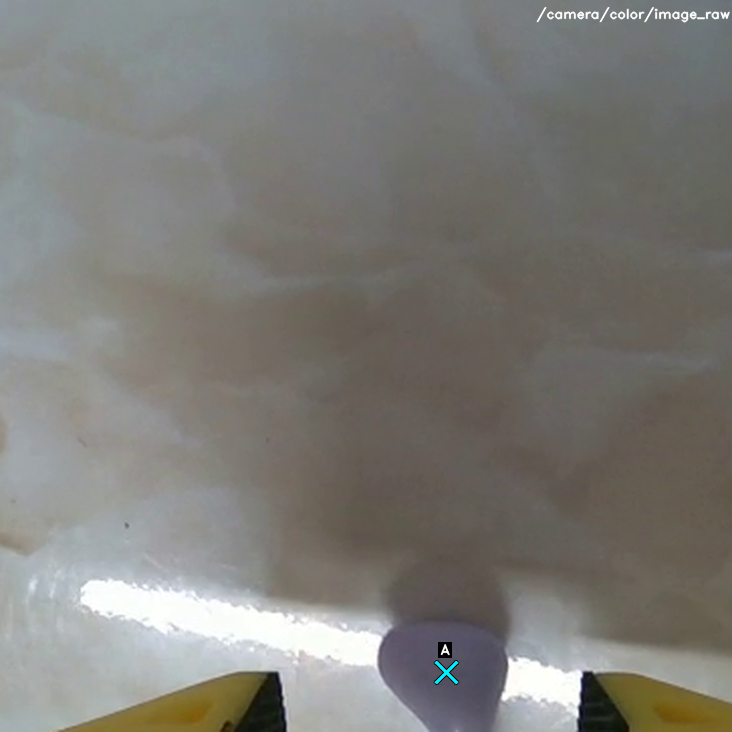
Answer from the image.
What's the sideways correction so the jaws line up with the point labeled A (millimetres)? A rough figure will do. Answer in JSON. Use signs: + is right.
{"right_mm": 2}

